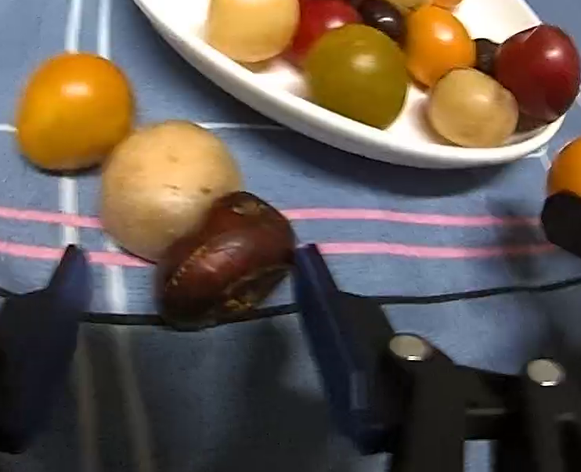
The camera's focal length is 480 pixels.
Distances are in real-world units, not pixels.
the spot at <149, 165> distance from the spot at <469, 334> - 12.7 cm
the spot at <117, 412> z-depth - 11.6 cm
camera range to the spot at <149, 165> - 12.8 cm
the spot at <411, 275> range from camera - 17.2 cm
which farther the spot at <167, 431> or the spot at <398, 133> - the spot at <398, 133>
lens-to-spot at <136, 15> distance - 18.9 cm
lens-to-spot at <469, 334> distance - 16.9 cm
